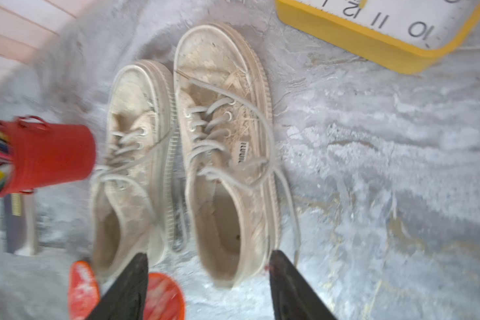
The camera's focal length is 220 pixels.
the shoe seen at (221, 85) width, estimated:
3.4 inches
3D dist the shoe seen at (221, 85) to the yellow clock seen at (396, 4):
5.8 inches
